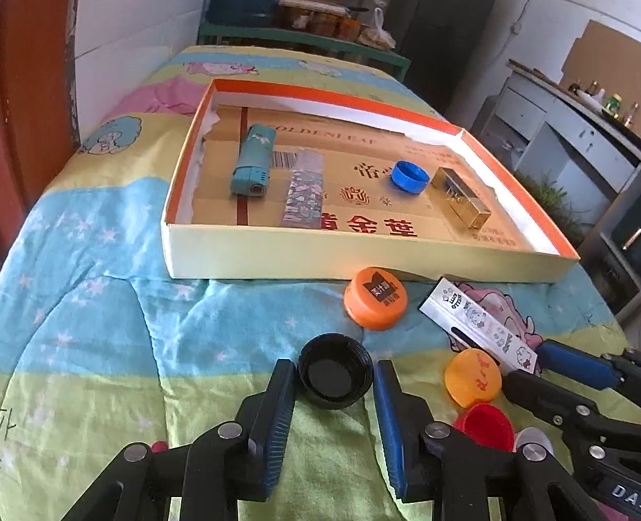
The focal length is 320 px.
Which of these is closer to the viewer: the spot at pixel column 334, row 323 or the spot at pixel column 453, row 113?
Pretty sure it's the spot at pixel column 334, row 323.
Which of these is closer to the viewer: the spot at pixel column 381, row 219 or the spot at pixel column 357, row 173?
Pretty sure it's the spot at pixel column 381, row 219.
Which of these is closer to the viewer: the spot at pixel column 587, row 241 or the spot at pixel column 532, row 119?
Pretty sure it's the spot at pixel column 587, row 241.
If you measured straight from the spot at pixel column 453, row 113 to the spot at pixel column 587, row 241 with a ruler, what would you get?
170.6 centimetres
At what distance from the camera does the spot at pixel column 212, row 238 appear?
Roughly 12.8 centimetres.
